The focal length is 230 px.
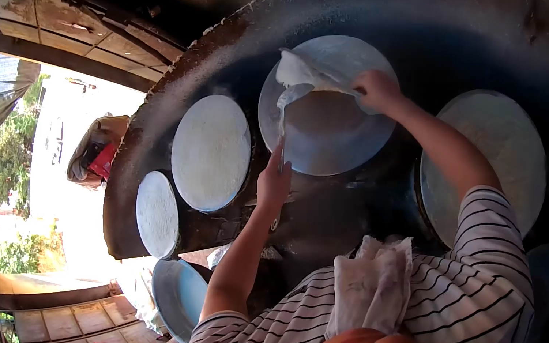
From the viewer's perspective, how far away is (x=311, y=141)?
1.713ft

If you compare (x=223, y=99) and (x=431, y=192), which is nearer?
(x=431, y=192)

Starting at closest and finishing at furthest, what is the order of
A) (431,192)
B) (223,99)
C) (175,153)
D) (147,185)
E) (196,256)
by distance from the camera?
(431,192) → (223,99) → (175,153) → (147,185) → (196,256)

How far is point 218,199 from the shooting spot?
2.133 feet

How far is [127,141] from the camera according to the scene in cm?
83.2

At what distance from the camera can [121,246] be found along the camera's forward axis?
106.9 centimetres

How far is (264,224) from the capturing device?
0.424m

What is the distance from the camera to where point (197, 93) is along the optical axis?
0.847 metres

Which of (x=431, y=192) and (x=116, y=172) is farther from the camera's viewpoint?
(x=116, y=172)

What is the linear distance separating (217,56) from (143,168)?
751 mm

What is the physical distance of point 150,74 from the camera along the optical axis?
4.759ft

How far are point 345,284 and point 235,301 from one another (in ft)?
0.782

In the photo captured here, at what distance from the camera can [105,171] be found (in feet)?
5.027

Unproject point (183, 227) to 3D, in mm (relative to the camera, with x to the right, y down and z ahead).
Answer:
(-340, 211, 779)

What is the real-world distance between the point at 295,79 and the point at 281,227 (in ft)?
3.541

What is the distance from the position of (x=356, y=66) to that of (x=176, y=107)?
741 mm

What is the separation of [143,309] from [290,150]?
2804mm

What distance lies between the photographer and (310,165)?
0.532 meters

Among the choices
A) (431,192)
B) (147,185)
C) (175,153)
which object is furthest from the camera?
(147,185)

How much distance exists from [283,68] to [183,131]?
421 millimetres

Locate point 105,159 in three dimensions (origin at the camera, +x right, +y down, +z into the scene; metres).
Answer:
(-1.443, -0.093, 1.527)

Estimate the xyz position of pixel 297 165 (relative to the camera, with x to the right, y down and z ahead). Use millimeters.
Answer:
(56, -15, 546)
